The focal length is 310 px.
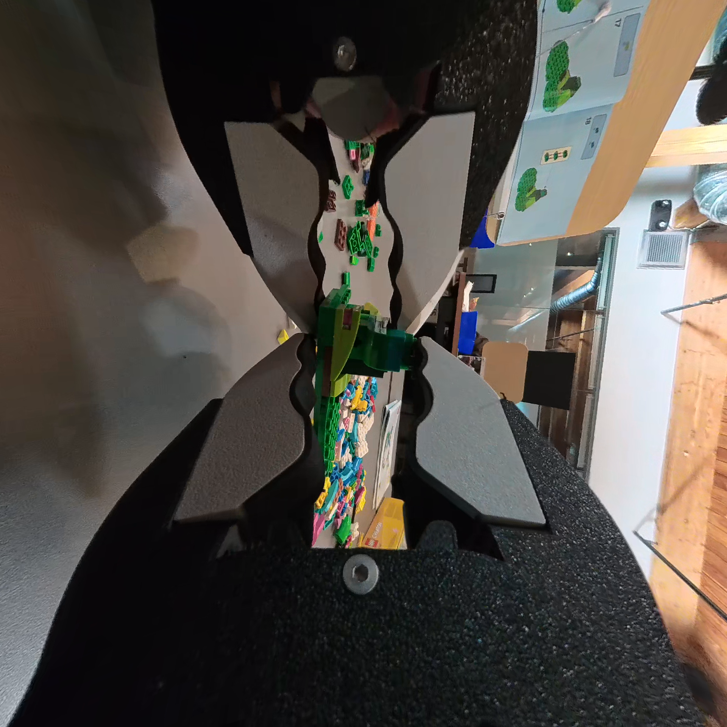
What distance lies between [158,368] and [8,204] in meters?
0.065

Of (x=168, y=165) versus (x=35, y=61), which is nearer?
(x=35, y=61)

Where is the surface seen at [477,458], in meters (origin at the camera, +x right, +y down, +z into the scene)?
(0.028, 0.023, 0.073)

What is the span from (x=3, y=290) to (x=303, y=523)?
23.6 centimetres

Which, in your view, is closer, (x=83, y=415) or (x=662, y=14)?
(x=83, y=415)

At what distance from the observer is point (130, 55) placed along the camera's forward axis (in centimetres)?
10.5

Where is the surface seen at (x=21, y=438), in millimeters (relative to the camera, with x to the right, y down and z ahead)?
(-100, 22, 89)

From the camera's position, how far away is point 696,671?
2860 millimetres

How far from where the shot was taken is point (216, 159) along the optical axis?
92mm

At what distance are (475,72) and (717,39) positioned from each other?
4.712 m

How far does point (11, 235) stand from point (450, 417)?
0.130 meters

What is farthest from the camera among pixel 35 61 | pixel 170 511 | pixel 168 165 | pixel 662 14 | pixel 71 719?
pixel 662 14

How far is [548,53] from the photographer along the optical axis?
1.244ft

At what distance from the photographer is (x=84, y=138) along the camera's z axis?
0.314 feet

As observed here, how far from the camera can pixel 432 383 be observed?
98 millimetres

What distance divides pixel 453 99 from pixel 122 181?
11.2 centimetres

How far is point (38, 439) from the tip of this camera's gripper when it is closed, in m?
0.116

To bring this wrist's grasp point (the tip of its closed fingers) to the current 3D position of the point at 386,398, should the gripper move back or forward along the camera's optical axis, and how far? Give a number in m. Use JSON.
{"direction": "forward", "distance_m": 0.446}

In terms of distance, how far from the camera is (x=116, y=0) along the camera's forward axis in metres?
0.100

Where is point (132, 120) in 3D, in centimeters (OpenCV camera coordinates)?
(-8.2, -8.6, 10.8)

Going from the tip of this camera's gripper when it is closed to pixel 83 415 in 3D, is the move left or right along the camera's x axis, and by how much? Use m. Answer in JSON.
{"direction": "left", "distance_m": 0.096}

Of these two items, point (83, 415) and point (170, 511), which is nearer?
point (170, 511)

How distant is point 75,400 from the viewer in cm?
10.1

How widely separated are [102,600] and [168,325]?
4.19 inches

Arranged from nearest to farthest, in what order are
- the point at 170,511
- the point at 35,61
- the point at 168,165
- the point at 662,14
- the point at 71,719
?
the point at 71,719 → the point at 170,511 → the point at 35,61 → the point at 168,165 → the point at 662,14

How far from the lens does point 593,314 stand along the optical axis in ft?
11.773

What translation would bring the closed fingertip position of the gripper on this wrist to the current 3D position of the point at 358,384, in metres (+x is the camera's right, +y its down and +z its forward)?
(-0.007, 0.038, 0.251)
